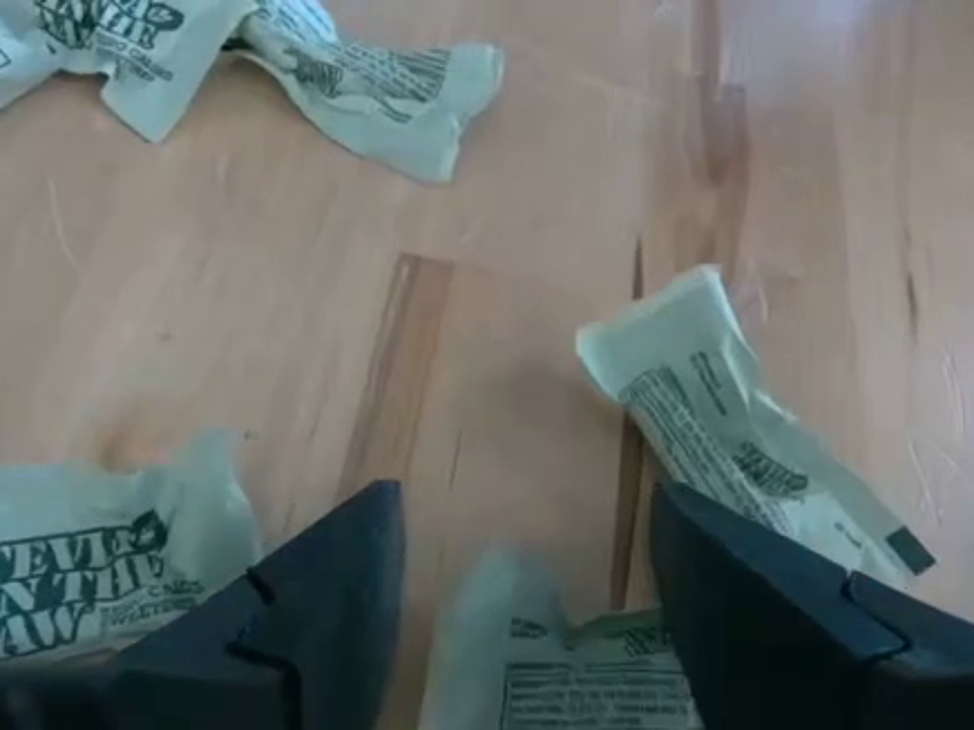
How far left or right of the fingertips is the packet at [25, 561]? [centimetres] left 7.1
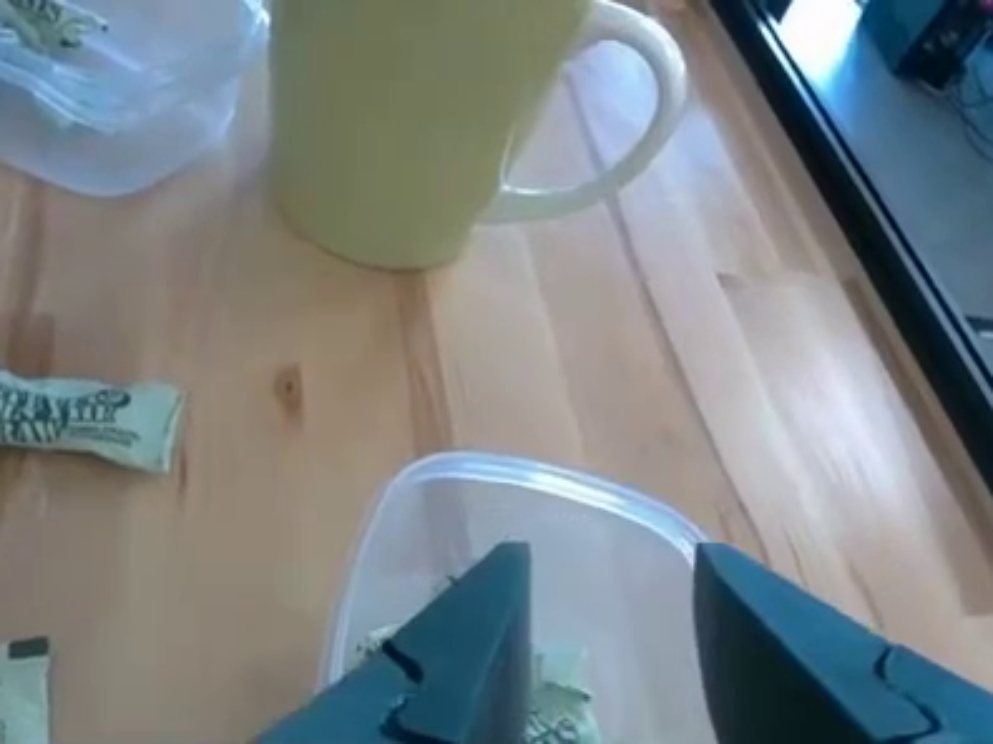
How far left or right of the fingertips is the cup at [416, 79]? [centimetres] left 4.9
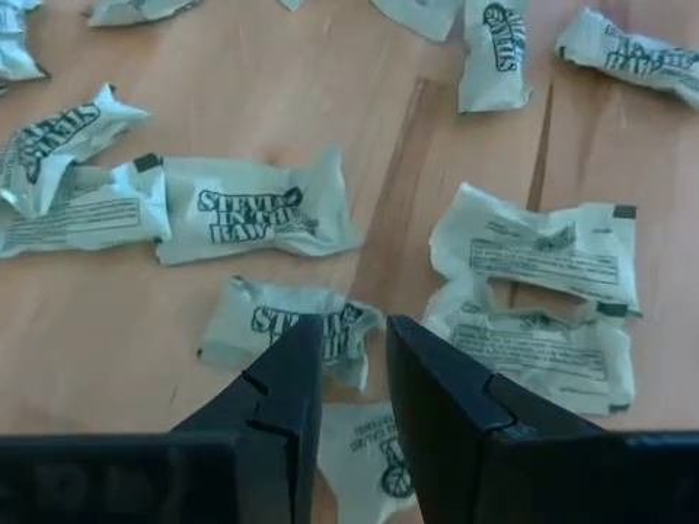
How far left or right of the fingertips is the packet at [660, 66]? [centimetres] right 9.8
